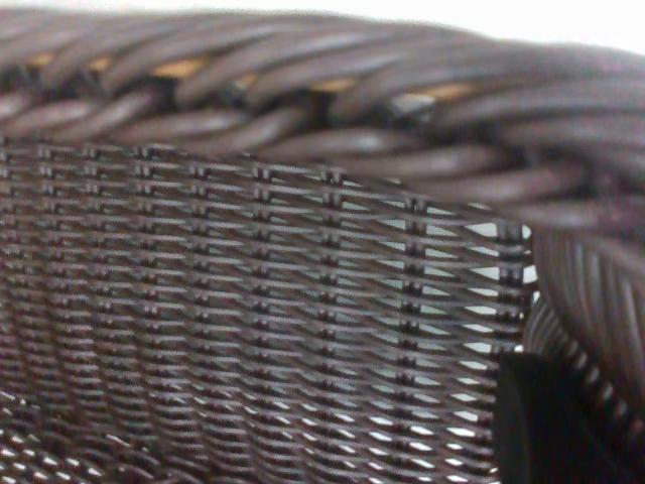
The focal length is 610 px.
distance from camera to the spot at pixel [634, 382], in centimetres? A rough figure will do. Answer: about 11 centimetres
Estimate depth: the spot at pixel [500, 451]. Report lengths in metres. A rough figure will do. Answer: about 0.12 metres
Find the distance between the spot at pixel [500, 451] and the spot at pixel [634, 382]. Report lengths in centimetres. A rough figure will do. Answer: about 3 centimetres
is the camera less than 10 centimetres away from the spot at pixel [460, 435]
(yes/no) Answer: no
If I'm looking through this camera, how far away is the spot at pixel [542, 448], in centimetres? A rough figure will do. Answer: about 9 centimetres
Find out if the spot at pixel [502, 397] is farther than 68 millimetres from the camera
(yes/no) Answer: yes
